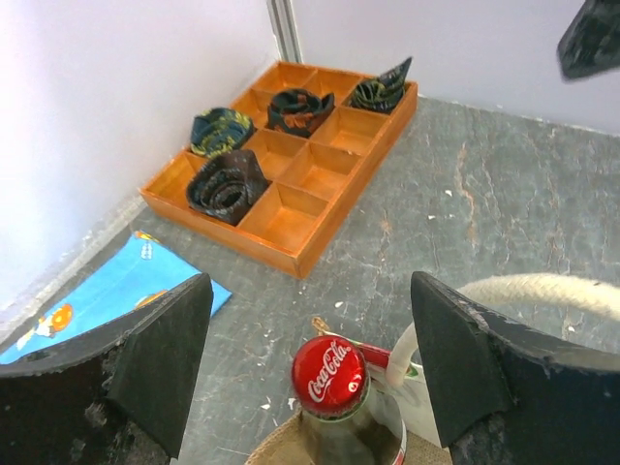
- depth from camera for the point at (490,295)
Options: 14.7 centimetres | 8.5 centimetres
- 14.7 centimetres
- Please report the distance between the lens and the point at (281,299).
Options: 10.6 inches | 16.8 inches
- 16.8 inches
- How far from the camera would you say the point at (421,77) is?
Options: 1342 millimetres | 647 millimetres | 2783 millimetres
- 647 millimetres
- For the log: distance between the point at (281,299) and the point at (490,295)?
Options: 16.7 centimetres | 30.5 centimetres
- 30.5 centimetres
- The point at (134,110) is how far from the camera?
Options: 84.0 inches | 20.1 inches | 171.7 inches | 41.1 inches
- 20.1 inches
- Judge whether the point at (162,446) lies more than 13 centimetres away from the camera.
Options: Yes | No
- No
